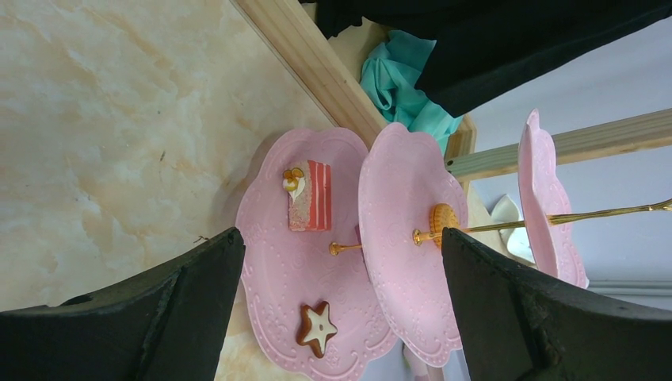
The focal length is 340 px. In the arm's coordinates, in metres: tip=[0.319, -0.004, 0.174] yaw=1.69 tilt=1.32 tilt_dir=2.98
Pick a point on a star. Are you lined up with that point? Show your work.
Star: pixel (319, 325)
Going straight down, the gripper lands at: (183, 262)
Offset right in the picture ≈ 0.132 m
Offset up in the picture ≈ -0.047 m
Picture right, in the arm's axes = (cos(yaw), sin(yaw)) = (cos(1.69), sin(1.69)) = (-0.119, 0.993)
Picture up, in the arm's axes = (-sin(yaw), cos(yaw)) = (-0.993, -0.119)
Move = offset right × picture right + offset up × picture up = 0.132 × (-0.119, 0.993) + (-0.047) × (-0.993, -0.119) = (0.031, 0.137) m
New position = tip + move = (0.319, -0.004) + (0.031, 0.137) = (0.350, 0.133) m
Distance to move = √(0.031² + 0.137²) = 0.140 m
Lined up (within 0.02 m)? 0.140 ≥ 0.02, so no
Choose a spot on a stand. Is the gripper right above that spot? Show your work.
Stand: pixel (270, 271)
Going straight down, the gripper lands at: (183, 262)
Offset right in the picture ≈ 0.077 m
Offset up in the picture ≈ 0.000 m
Picture right, in the arm's axes = (cos(yaw), sin(yaw)) = (cos(1.69), sin(1.69)) = (-0.119, 0.993)
Picture up, in the arm's axes = (-sin(yaw), cos(yaw)) = (-0.993, -0.119)
Move = offset right × picture right + offset up × picture up = 0.077 × (-0.119, 0.993) + 0.000 × (-0.993, -0.119) = (-0.009, 0.076) m
New position = tip + move = (0.319, -0.004) + (-0.009, 0.076) = (0.310, 0.072) m
Distance to move = √((-0.009)² + 0.076²) = 0.077 m
Lined up (within 0.02 m)? 0.077 ≥ 0.02, so no
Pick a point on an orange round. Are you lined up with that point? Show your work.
Orange round: pixel (442, 217)
Going straight down, the gripper lands at: (183, 262)
Offset right in the picture ≈ 0.192 m
Offset up in the picture ≈ 0.053 m
Picture right, in the arm's axes = (cos(yaw), sin(yaw)) = (cos(1.69), sin(1.69)) = (-0.119, 0.993)
Picture up, in the arm's axes = (-sin(yaw), cos(yaw)) = (-0.993, -0.119)
Move = offset right × picture right + offset up × picture up = 0.192 × (-0.119, 0.993) + 0.053 × (-0.993, -0.119) = (-0.075, 0.184) m
New position = tip + move = (0.319, -0.004) + (-0.075, 0.184) = (0.244, 0.180) m
Distance to move = √((-0.075)² + 0.184²) = 0.199 m
Lined up (within 0.02 m)? 0.199 ≥ 0.02, so no
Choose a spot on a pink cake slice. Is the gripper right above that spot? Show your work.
Pink cake slice: pixel (307, 196)
Going straight down, the gripper lands at: (183, 262)
Offset right in the picture ≈ 0.090 m
Offset up in the picture ≈ 0.066 m
Picture right, in the arm's axes = (cos(yaw), sin(yaw)) = (cos(1.69), sin(1.69)) = (-0.119, 0.993)
Picture up, in the arm's axes = (-sin(yaw), cos(yaw)) = (-0.993, -0.119)
Move = offset right × picture right + offset up × picture up = 0.090 × (-0.119, 0.993) + 0.066 × (-0.993, -0.119) = (-0.076, 0.082) m
New position = tip + move = (0.319, -0.004) + (-0.076, 0.082) = (0.243, 0.078) m
Distance to move = √((-0.076)² + 0.082²) = 0.112 m
Lined up (within 0.02 m)? 0.112 ≥ 0.02, so no
